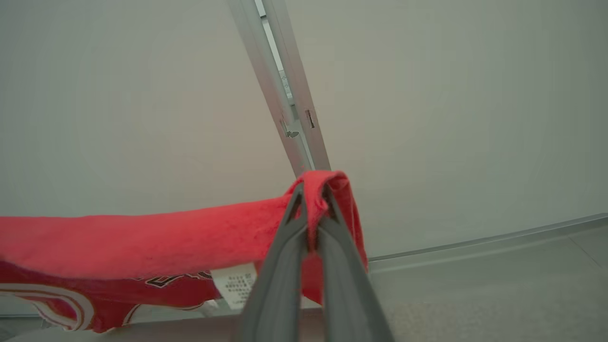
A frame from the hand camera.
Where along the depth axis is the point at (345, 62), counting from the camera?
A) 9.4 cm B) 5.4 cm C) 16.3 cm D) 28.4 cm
D) 28.4 cm
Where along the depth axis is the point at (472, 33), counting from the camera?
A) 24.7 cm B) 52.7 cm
A) 24.7 cm
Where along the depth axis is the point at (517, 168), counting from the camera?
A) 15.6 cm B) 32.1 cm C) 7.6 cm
B) 32.1 cm
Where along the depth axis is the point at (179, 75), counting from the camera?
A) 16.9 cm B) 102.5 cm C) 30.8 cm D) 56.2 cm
C) 30.8 cm
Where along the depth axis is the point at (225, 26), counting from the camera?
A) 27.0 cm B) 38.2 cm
A) 27.0 cm
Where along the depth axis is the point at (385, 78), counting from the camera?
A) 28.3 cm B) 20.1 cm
A) 28.3 cm
